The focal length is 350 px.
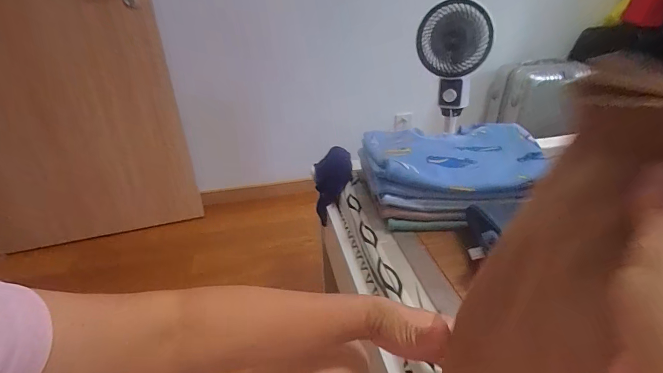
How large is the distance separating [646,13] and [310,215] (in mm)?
1515

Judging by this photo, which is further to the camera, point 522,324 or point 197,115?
point 197,115

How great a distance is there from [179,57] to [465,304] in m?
1.101

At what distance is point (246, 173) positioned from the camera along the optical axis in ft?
5.012

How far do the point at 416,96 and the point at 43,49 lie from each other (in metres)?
1.260

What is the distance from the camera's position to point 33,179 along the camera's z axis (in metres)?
1.279

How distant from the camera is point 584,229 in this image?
0.646ft

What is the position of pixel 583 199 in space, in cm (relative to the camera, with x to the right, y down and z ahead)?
(14.7, 0.8, 20.4)

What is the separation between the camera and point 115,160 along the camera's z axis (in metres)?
1.341

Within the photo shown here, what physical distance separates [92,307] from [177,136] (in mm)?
1182

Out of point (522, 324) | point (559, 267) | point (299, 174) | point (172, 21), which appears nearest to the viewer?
point (559, 267)

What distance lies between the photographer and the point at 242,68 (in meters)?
0.956

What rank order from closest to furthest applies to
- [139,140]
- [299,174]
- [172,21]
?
[172,21]
[139,140]
[299,174]

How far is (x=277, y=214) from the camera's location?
148.1cm

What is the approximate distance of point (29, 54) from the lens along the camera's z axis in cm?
110.5

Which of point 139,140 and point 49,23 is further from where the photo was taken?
point 139,140

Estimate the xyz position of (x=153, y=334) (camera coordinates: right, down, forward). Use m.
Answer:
(-0.154, 0.128, 0.298)

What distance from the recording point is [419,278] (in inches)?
22.99

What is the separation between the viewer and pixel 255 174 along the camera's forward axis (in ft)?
5.082

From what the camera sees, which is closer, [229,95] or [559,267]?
[559,267]

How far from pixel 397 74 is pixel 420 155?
20.88 inches

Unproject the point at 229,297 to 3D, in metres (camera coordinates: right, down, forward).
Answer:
(-0.102, 0.110, 0.344)

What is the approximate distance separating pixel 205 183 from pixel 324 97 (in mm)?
718
